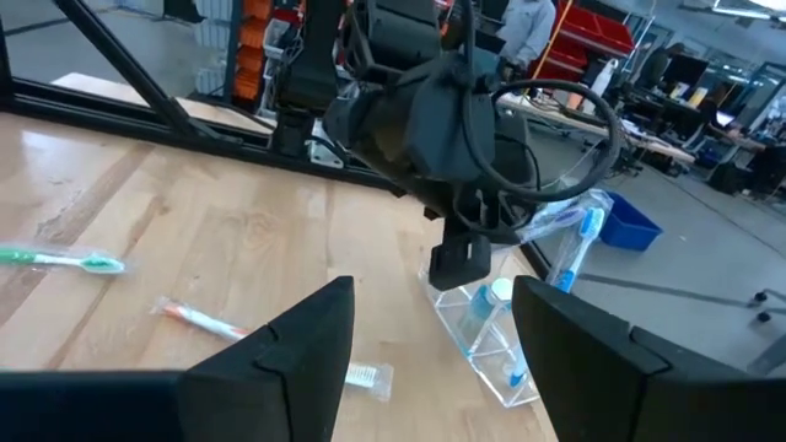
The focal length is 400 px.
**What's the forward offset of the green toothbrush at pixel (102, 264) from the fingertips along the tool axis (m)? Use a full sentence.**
Counting only the direction the gripper points, the green toothbrush at pixel (102, 264) is ahead of the jaw tips by 0.204 m.

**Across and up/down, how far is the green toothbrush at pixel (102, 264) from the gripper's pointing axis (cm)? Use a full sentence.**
To line the gripper up with the green toothbrush at pixel (102, 264) in its own frame, it should move 25.9 cm left and 9.4 cm down.

